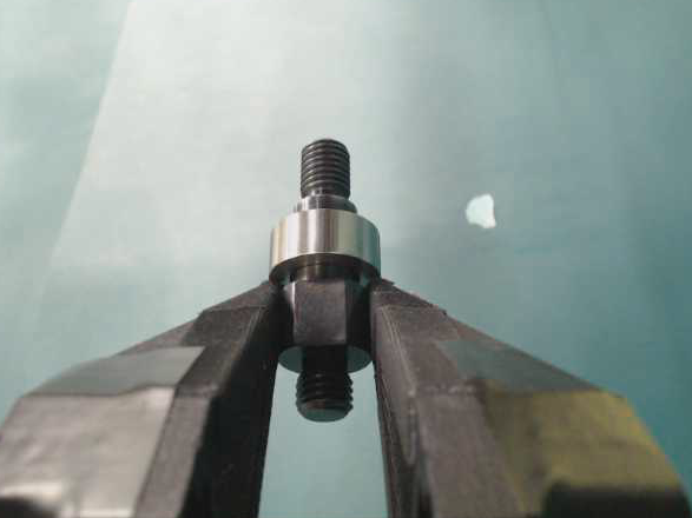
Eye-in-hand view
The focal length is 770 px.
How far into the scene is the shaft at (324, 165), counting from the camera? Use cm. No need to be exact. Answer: Roughly 17 cm
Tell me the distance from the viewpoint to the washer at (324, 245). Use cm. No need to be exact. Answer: Roughly 16 cm
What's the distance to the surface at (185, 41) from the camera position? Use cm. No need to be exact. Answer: Roughly 36 cm
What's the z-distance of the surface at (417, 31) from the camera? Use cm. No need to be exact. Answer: Roughly 35 cm
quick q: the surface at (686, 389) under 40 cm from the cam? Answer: Yes
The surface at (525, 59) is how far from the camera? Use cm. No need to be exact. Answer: Roughly 33 cm
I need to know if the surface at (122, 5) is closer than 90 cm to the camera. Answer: Yes
